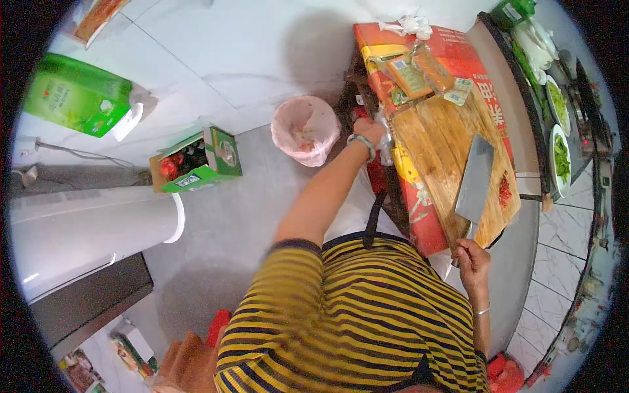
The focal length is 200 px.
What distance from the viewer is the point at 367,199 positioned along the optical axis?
1.816 ft

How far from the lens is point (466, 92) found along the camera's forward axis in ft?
1.017

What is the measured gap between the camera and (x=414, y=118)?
0.356m

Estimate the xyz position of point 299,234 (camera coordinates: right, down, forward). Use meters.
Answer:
(-0.032, 0.054, 0.307)

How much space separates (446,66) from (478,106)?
126 millimetres

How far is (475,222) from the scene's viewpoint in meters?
0.365

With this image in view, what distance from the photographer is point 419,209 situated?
1.307 feet

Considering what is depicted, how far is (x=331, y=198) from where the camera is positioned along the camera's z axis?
0.329 metres

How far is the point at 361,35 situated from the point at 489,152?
42.0 centimetres

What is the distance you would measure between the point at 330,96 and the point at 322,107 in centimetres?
6.0

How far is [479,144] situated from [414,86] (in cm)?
21.1

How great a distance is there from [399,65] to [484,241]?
1.534ft

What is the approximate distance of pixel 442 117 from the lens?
1.162 feet

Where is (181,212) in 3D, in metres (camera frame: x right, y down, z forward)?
(-0.836, 0.083, 1.004)

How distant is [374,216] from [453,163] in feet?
0.773

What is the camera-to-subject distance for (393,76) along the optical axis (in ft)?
1.123

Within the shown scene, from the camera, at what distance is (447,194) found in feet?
1.227

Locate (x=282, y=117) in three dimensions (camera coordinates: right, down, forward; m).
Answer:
(-0.168, -0.359, 0.834)
